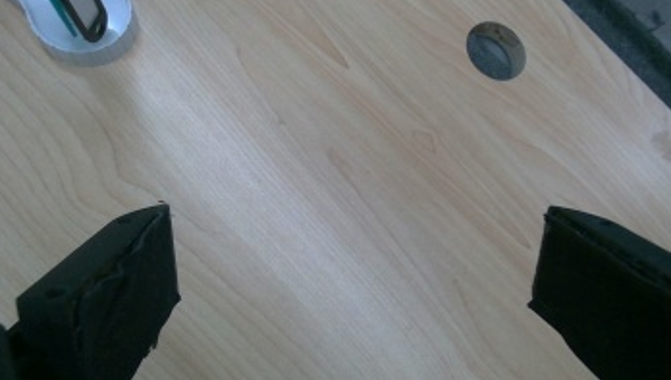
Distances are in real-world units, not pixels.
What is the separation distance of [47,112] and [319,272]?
18.5 cm

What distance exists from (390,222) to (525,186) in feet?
0.349

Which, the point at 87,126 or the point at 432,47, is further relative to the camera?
the point at 432,47

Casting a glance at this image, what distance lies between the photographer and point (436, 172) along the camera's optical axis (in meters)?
0.288

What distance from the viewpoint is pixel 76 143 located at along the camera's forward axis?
0.776 feet

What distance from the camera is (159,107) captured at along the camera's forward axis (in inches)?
9.95

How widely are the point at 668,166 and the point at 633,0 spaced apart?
1167 mm

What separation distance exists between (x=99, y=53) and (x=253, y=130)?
0.100 m

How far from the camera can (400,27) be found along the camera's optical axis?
0.308 m

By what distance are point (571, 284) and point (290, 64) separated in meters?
0.235

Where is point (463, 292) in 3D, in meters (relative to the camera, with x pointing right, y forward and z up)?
(0.082, 0.273, -0.066)

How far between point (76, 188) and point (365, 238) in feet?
0.565

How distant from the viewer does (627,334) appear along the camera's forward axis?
0.072m

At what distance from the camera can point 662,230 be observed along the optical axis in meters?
0.321

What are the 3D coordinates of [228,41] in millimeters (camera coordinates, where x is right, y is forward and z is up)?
(-71, 274, 98)

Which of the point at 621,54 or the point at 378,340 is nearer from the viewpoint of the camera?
the point at 378,340

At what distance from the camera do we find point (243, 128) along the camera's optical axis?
262 millimetres

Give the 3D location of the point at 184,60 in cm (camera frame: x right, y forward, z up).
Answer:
(-9.6, 26.3, 8.2)

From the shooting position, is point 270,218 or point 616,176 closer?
point 270,218

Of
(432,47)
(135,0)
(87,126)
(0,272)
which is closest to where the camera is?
(0,272)

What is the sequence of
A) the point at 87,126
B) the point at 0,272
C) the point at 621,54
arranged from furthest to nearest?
the point at 621,54 > the point at 87,126 > the point at 0,272

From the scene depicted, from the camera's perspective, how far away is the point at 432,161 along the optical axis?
0.289 metres

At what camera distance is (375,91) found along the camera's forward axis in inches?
11.46
